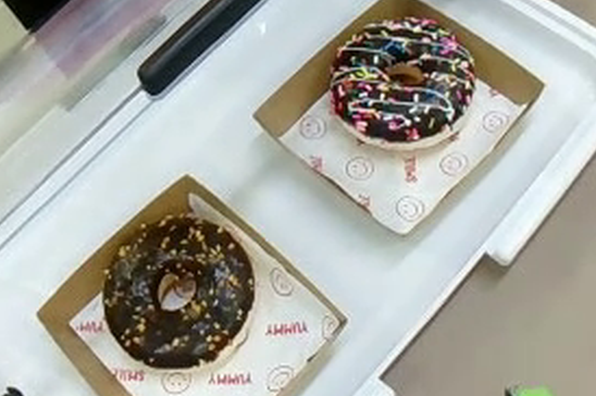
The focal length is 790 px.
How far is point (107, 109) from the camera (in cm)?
33.2
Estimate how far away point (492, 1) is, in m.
0.530
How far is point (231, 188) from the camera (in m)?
0.508
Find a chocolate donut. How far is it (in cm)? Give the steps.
Pixel: (185, 249)
Endpoints: (178, 216), (178, 368)
Size in pixels = 368 - 216 = 152 px
Real size ~ 9.3 cm
Depth = focal length * real size / size in pixels = 790 * 9.3 / 152 = 48.3 cm
